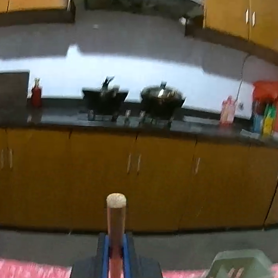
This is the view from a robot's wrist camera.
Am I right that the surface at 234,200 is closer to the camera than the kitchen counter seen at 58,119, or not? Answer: no
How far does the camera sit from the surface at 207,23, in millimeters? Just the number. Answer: 1537
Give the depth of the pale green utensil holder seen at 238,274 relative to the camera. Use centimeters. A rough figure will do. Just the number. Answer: 31
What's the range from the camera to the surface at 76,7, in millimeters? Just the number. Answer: 1657
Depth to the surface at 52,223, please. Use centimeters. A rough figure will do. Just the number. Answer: 144
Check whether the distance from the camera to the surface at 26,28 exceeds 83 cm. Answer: yes
